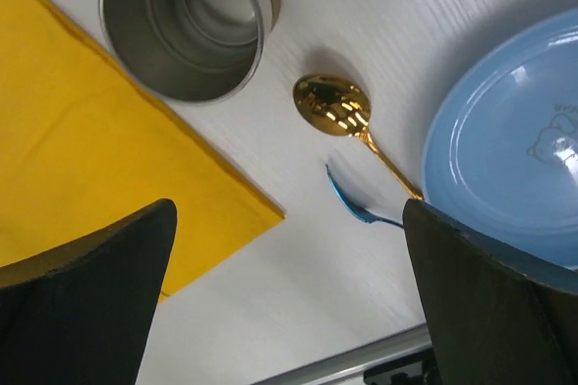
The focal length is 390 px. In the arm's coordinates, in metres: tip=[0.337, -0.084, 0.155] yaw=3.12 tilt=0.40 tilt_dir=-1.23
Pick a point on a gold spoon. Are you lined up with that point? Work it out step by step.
Gold spoon: pixel (332, 103)
Where the gripper would land: (315, 100)
Error right in the picture ≈ 0.010 m
Error up in the picture ≈ -0.004 m
Picture right, in the arm's axes = (cos(yaw), sin(yaw)) = (cos(3.12), sin(3.12)) = (-1.000, 0.022)
Picture up, in the arm's axes = (-sin(yaw), cos(yaw)) = (-0.022, -1.000)
Move = error right × picture right + error up × picture up = 0.010 × (-1.000, 0.022) + (-0.004) × (-0.022, -1.000) = (-0.010, 0.004) m
Goal = tip + move = (0.337, -0.084) + (-0.010, 0.004) = (0.327, -0.080) m
Length of the move = √((-0.010)² + 0.004²) = 0.011 m
Lined up (within 0.02 m)? 0.011 < 0.02, so yes
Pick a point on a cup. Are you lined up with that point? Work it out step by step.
Cup: pixel (185, 17)
Where the gripper would land: (315, 100)
Error right in the picture ≈ -0.088 m
Error up in the picture ≈ 0.045 m
Picture right, in the arm's axes = (cos(yaw), sin(yaw)) = (cos(3.12), sin(3.12)) = (-1.000, 0.022)
Picture up, in the arm's axes = (-sin(yaw), cos(yaw)) = (-0.022, -1.000)
Move = error right × picture right + error up × picture up = -0.088 × (-1.000, 0.022) + 0.045 × (-0.022, -1.000) = (0.087, -0.047) m
Goal = tip + move = (0.337, -0.084) + (0.087, -0.047) = (0.424, -0.131) m
Length of the move = √(0.087² + (-0.047)²) = 0.099 m
Lined up (within 0.02 m)? 0.099 ≥ 0.02, so no
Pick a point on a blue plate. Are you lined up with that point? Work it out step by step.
Blue plate: pixel (534, 149)
Where the gripper would land: (315, 100)
Error right in the picture ≈ 0.156 m
Error up in the picture ≈ -0.038 m
Picture right, in the arm's axes = (cos(yaw), sin(yaw)) = (cos(3.12), sin(3.12)) = (-1.000, 0.022)
Picture up, in the arm's axes = (-sin(yaw), cos(yaw)) = (-0.022, -1.000)
Move = error right × picture right + error up × picture up = 0.156 × (-1.000, 0.022) + (-0.038) × (-0.022, -1.000) = (-0.155, 0.041) m
Goal = tip + move = (0.337, -0.084) + (-0.155, 0.041) = (0.182, -0.043) m
Length of the move = √((-0.155)² + 0.041²) = 0.160 m
Lined up (within 0.02 m)? 0.160 ≥ 0.02, so no
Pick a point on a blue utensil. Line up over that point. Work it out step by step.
Blue utensil: pixel (352, 203)
Where the gripper would land: (315, 100)
Error right in the picture ≈ 0.031 m
Error up in the picture ≈ -0.101 m
Picture right, in the arm's axes = (cos(yaw), sin(yaw)) = (cos(3.12), sin(3.12)) = (-1.000, 0.022)
Picture up, in the arm's axes = (-sin(yaw), cos(yaw)) = (-0.022, -1.000)
Move = error right × picture right + error up × picture up = 0.031 × (-1.000, 0.022) + (-0.101) × (-0.022, -1.000) = (-0.029, 0.102) m
Goal = tip + move = (0.337, -0.084) + (-0.029, 0.102) = (0.308, 0.018) m
Length of the move = √((-0.029)² + 0.102²) = 0.106 m
Lined up before moving (within 0.02 m)? 0.106 ≥ 0.02, so no
